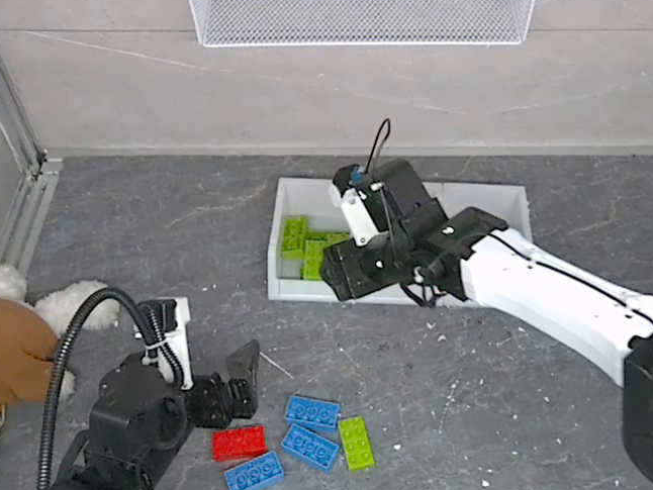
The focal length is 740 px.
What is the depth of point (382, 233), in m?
0.768
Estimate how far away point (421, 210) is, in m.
0.741
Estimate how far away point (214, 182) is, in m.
1.198
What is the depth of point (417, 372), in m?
0.980
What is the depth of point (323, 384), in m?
0.966
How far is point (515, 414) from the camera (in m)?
0.940
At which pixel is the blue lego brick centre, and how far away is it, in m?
(303, 445), 0.892 m
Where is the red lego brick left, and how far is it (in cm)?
(228, 444), 89.3 cm
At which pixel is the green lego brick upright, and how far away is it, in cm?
(358, 446), 90.4 cm
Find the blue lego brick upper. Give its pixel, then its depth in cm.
(324, 415), 91.9 cm
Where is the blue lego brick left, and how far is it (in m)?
(244, 481), 0.872 m
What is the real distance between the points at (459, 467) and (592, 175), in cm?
55.8
